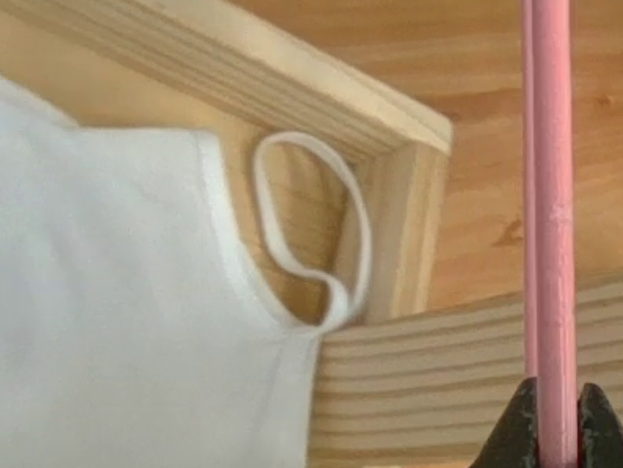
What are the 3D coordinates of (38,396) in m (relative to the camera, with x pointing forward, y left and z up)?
(0.333, 0.079, -0.049)

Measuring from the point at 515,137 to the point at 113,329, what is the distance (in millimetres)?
231

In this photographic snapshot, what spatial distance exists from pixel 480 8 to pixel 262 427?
0.25 metres

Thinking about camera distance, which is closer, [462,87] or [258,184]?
[258,184]

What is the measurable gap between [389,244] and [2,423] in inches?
5.73

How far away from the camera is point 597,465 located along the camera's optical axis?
0.11 metres

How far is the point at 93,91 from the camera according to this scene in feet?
1.26

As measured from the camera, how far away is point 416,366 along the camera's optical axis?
1.048ft

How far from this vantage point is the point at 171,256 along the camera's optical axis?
0.37m

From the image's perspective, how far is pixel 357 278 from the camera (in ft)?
1.27

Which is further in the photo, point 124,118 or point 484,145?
point 484,145

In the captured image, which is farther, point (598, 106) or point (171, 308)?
point (598, 106)

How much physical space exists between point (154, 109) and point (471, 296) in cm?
16.3

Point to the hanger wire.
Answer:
(548, 58)

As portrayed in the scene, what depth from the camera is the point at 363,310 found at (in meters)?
0.39

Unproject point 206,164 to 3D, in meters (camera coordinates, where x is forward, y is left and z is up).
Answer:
(0.374, 0.034, 0.024)

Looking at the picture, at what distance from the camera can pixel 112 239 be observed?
360mm

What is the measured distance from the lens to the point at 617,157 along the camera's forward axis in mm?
540
